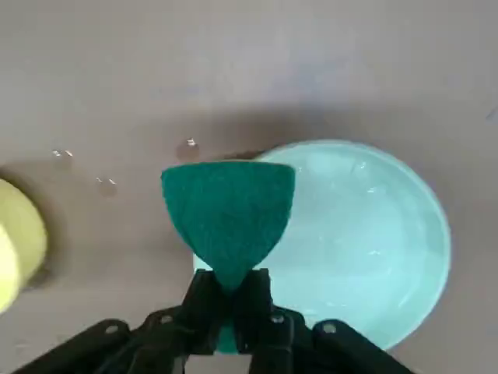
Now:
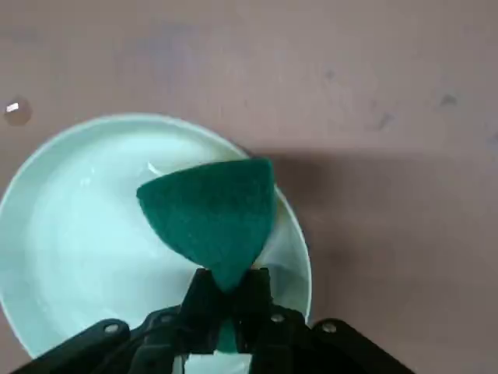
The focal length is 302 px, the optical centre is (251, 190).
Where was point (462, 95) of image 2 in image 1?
out of view
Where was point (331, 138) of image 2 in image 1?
[449, 134]
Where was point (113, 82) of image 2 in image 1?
[268, 118]
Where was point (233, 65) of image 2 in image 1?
[366, 90]
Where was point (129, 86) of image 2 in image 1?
[281, 119]
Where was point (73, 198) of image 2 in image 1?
hidden
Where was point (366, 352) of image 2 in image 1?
on the gripper
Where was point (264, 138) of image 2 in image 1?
[395, 143]
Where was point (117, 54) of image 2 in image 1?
[270, 95]
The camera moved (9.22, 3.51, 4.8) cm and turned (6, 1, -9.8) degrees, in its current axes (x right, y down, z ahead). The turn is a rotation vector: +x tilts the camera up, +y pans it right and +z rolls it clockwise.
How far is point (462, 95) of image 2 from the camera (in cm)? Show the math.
Match in image 1: out of view, so can't triangulate
Estimated depth ≈ 15.3 cm
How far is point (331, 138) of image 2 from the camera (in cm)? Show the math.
Match in image 1: (449, 134)
Lens distortion: small
Without the rotation = (449, 134) rotated by (-6, -1, 9.8) degrees = (444, 200)
Disparity in x = 444 − 331 = 113 px
Pixels from centre = 444 − 251 = 193 px
Depth = (focal length × move right − pixels from centre × move ahead) / disparity = (302 × 9.22 − 193 × 4.8) / 113 = (2784.44 − 926.4) / 113 = 1858.04 / 113 = 16.4 cm
